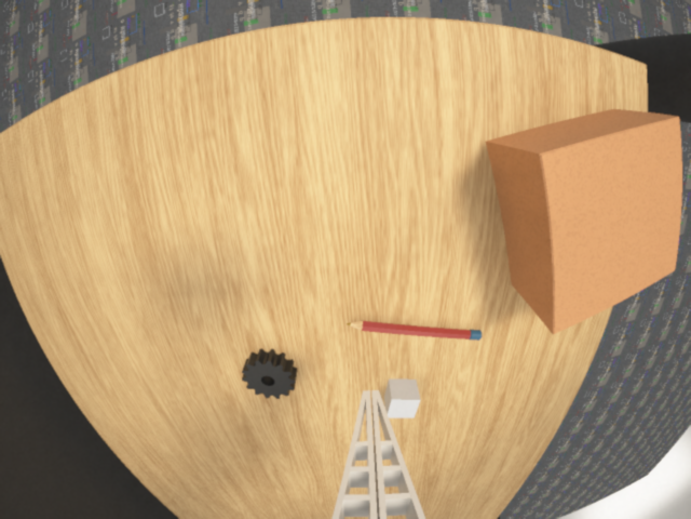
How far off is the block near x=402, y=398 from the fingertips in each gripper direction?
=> Right by 0.031 metres, down by 0.084 metres and forward by 0.074 metres
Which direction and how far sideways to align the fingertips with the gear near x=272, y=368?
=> Left by 0.067 metres
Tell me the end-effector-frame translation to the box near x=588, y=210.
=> Right by 0.108 metres, up by 0.078 metres and forward by 0.030 metres
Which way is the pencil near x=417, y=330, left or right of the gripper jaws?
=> Right
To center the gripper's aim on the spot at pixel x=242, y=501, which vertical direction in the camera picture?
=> Down
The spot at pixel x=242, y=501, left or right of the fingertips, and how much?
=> Left by 0.164 metres
